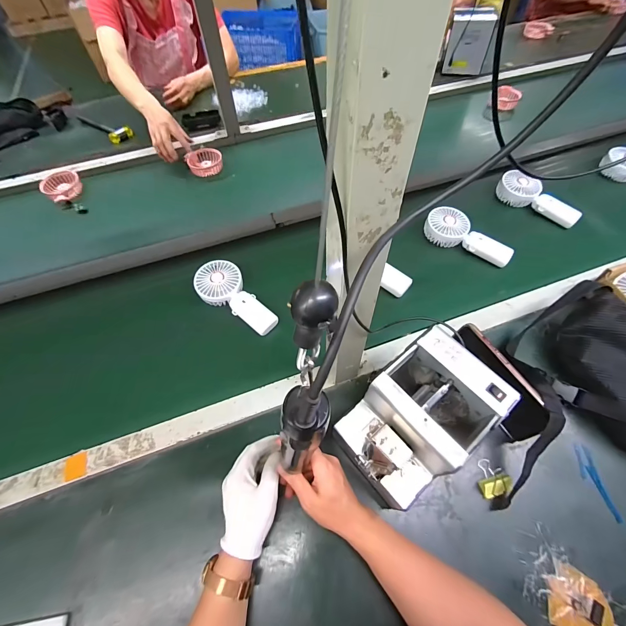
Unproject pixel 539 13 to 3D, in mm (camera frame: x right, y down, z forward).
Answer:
(964, -1271, 1326)

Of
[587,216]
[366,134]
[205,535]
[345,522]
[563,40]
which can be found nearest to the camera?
[366,134]

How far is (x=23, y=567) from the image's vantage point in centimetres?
40.2

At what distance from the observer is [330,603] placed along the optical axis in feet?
1.25

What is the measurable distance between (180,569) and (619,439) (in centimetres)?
62.1

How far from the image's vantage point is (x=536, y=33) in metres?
1.14

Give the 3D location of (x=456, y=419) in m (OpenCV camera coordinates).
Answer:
(0.196, 0.146, 0.426)

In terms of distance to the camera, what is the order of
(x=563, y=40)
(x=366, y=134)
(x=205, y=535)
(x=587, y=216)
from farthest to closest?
(x=563, y=40)
(x=587, y=216)
(x=205, y=535)
(x=366, y=134)

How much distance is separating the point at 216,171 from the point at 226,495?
0.76m

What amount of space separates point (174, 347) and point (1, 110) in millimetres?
905

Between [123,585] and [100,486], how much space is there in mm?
126

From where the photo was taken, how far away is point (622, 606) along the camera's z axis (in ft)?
1.20

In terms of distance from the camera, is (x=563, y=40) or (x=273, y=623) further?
(x=563, y=40)

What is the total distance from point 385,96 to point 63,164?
1.01 meters

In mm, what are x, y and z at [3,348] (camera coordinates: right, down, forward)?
(-592, 67, 598)

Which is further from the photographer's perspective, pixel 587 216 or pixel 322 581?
pixel 587 216

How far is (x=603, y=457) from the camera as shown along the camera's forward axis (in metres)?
0.44

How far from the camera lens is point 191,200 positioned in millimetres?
793

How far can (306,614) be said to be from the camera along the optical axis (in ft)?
1.24

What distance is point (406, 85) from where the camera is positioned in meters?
0.15

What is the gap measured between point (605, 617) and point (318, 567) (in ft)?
1.09

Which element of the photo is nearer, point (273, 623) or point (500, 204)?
point (273, 623)

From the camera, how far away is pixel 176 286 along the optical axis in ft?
2.36
